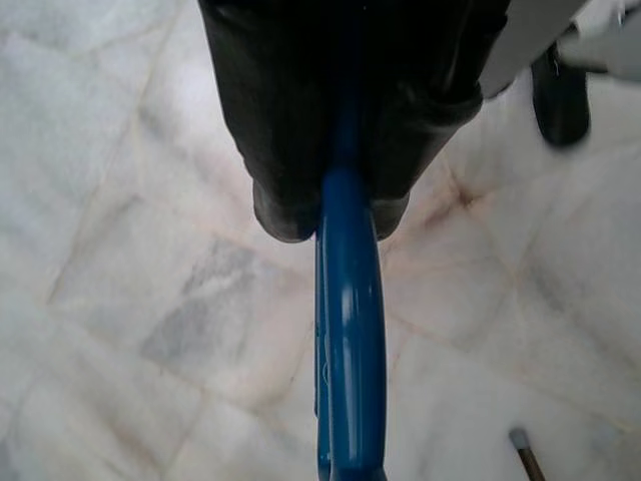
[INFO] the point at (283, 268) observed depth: 0.64 m
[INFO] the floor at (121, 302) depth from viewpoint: 0.66 m
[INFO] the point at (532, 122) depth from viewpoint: 0.61 m
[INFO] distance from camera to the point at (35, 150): 0.66 m
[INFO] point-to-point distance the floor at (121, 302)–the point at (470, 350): 0.58 m
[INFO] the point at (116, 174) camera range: 0.65 m
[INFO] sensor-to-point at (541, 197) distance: 0.62 m
